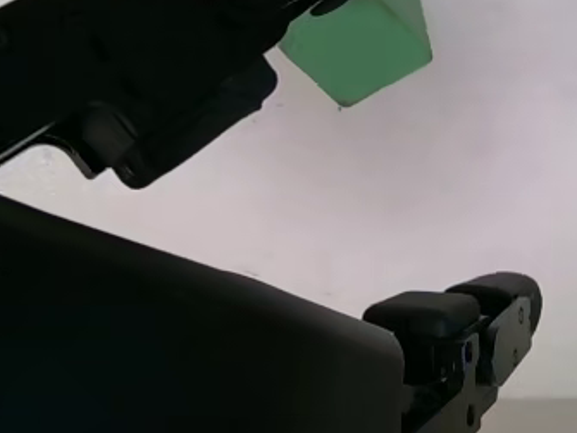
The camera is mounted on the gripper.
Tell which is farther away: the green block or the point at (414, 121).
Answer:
The point at (414, 121)
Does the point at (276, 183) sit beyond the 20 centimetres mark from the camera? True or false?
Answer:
True
